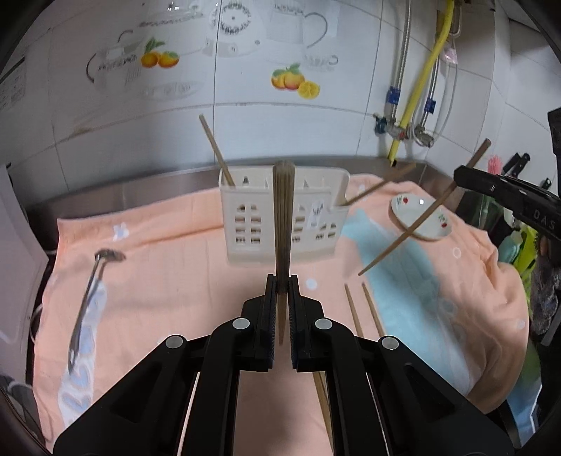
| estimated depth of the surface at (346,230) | 44.8 cm |
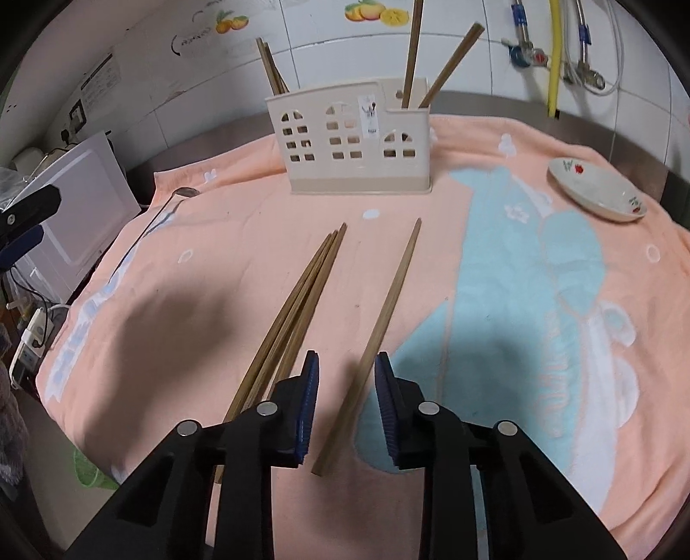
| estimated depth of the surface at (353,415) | 14.2 cm |
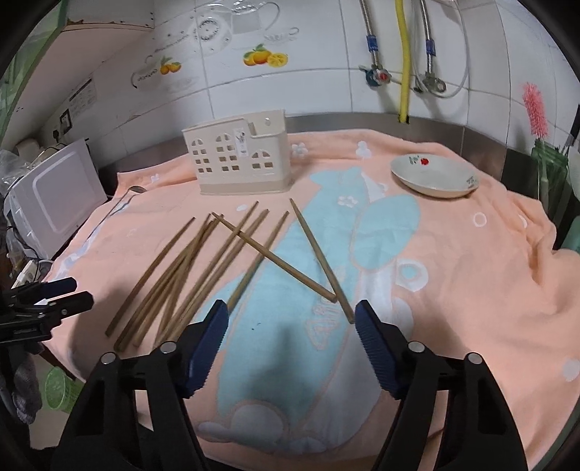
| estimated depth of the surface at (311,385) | 14.4 cm |
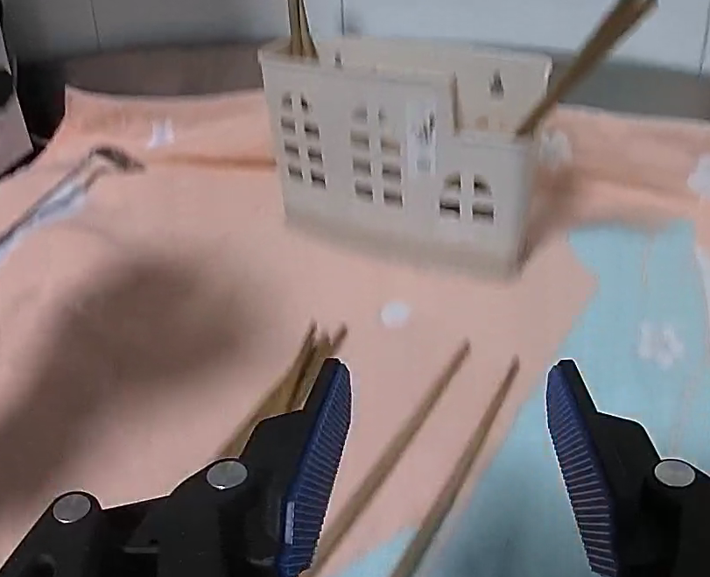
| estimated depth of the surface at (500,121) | 34.4 cm |
